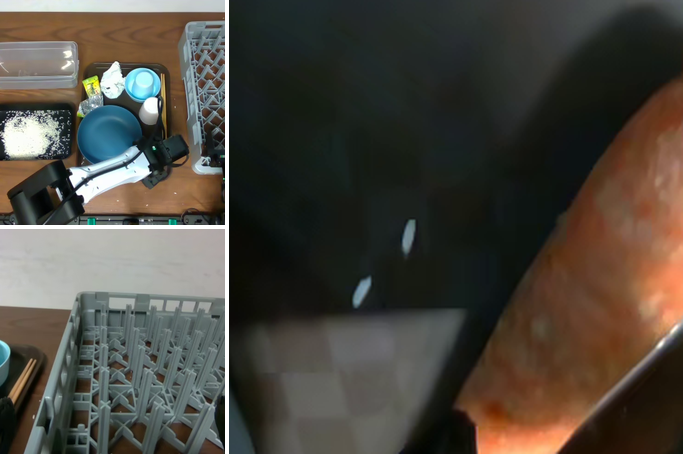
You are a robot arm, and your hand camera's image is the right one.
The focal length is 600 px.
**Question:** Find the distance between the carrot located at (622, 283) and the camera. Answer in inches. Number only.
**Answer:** 3.4

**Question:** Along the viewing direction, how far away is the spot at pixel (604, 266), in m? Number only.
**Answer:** 0.088

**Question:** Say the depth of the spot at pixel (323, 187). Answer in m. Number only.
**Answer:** 0.118

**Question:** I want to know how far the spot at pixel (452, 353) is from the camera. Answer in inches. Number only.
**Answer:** 5.0

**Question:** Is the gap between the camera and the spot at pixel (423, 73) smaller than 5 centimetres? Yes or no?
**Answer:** no

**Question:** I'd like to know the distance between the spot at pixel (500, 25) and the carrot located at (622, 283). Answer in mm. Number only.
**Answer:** 48

